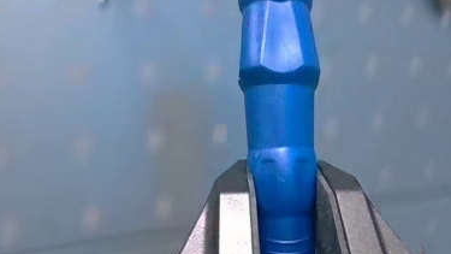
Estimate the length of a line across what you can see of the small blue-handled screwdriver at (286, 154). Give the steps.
Real span ≈ 2.4 cm
Opposite edges: (248, 155), (314, 154)
Apparent span = √((314 − 248)² + (155 − 154)²) = 66 px
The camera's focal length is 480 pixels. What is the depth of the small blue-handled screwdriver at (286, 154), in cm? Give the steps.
Depth = focal length × real span / apparent span = 480 × 2.4 / 66 = 17.5 cm
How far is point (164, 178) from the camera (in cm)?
17.3
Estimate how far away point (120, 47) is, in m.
0.17
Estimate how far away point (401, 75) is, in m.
0.22
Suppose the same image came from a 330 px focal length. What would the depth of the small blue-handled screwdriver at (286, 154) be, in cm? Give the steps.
Depth = focal length × real span / apparent span = 330 × 2.4 / 66 = 12.0 cm
